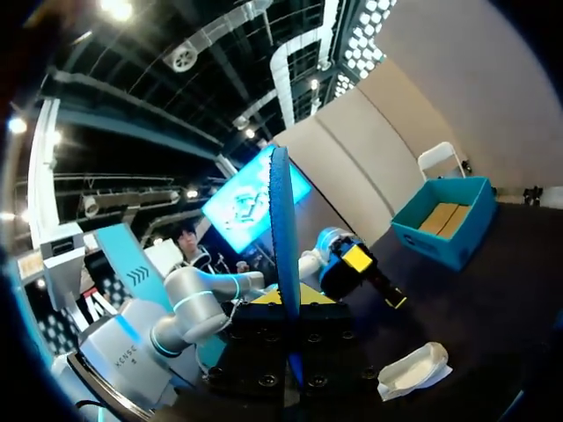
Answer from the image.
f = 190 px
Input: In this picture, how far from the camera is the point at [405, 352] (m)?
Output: 0.32 m
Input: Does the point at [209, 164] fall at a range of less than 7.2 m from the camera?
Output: Yes
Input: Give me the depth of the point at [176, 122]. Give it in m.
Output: 3.33 m
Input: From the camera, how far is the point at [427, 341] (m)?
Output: 0.30 m
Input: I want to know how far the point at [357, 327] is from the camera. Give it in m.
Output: 0.55 m
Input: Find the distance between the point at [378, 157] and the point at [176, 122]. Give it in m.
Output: 4.32 m
